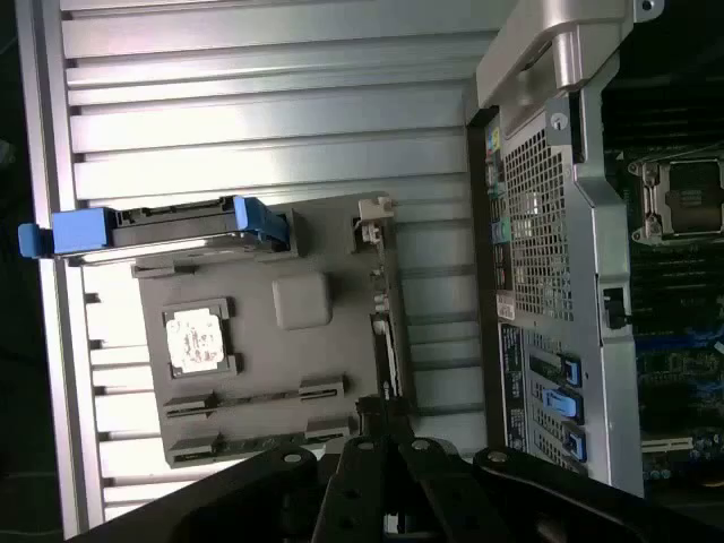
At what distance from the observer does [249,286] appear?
36.6cm

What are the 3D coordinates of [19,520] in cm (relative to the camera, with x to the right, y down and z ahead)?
(-94.3, 67.5, 122.1)

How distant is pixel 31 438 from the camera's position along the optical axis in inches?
46.89

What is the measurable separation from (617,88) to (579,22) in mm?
186

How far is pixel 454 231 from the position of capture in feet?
1.239

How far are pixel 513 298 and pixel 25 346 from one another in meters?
1.314

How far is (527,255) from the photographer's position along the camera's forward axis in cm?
29.7

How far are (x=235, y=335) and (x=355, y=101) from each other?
220 mm

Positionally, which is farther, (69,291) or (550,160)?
(69,291)

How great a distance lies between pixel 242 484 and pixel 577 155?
0.221 meters

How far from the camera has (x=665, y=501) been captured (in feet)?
1.156

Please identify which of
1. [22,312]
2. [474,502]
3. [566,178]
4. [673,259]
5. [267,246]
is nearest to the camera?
[474,502]

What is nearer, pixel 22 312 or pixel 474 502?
pixel 474 502

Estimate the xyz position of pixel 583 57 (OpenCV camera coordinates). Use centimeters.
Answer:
(10.9, -10.8, 21.6)

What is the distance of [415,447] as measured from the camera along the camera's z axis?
4.34 inches

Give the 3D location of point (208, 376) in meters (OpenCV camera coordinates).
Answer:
(-0.122, 0.080, 0.357)

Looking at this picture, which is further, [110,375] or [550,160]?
[110,375]

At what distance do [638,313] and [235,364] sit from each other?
334 millimetres

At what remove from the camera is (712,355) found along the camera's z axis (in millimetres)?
368

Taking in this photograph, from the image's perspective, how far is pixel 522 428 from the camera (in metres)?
0.362

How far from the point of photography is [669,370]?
0.368 metres

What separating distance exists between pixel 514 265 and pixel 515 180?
2.35 inches

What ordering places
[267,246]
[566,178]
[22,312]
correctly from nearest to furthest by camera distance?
[566,178] < [267,246] < [22,312]
